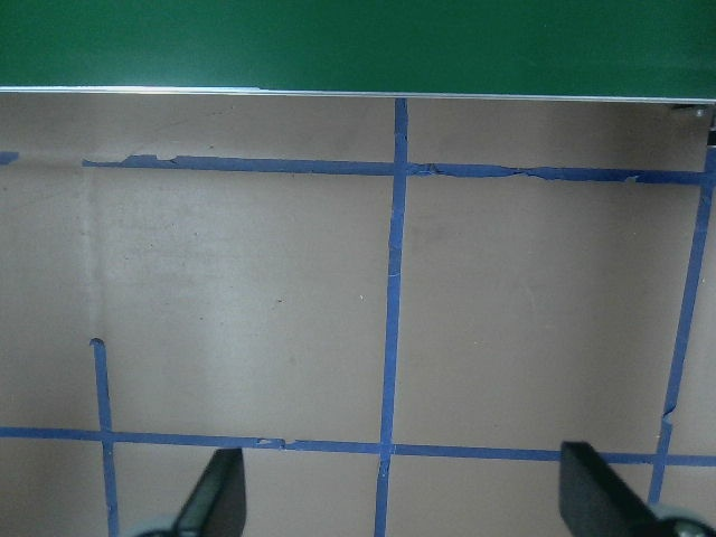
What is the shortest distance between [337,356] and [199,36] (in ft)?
0.853

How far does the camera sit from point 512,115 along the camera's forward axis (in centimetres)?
39.5

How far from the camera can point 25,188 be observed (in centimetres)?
41.5

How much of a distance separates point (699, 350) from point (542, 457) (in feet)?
0.519

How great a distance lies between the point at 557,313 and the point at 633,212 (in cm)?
9.9

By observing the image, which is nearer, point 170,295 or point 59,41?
point 59,41

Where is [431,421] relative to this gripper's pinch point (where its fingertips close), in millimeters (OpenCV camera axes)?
(49, 74, 289)

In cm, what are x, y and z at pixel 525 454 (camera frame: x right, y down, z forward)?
(14.4, 16.2, 45.3)

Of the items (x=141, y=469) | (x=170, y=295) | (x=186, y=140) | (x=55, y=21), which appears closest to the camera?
(x=55, y=21)

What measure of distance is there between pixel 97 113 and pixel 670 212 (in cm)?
45.3

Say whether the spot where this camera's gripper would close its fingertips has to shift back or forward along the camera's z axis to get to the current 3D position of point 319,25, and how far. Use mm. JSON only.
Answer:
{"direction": "forward", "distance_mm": 159}

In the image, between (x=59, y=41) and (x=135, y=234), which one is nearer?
(x=59, y=41)

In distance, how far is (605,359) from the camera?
43.4cm

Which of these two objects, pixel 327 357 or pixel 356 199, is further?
pixel 327 357

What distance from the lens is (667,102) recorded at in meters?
0.322

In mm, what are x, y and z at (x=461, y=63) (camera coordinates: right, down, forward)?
(62, -126, 320)

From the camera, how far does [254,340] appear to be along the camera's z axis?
17.24 inches

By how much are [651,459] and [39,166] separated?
0.566m

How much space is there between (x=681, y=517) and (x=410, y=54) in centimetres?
46.2

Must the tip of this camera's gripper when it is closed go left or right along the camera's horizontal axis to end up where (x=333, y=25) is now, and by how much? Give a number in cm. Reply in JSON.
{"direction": "left", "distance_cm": 2.8}

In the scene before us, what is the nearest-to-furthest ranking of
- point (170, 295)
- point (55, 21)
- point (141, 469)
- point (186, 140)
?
point (55, 21)
point (186, 140)
point (170, 295)
point (141, 469)

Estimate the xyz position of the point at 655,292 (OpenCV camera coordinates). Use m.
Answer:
(0.239, 0.019, 0.421)

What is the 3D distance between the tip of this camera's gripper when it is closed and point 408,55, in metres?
0.248

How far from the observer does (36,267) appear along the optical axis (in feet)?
1.406

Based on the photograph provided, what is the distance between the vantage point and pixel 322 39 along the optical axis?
32.0 centimetres

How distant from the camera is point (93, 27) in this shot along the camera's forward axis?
32.2 centimetres

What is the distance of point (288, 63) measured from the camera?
323 mm
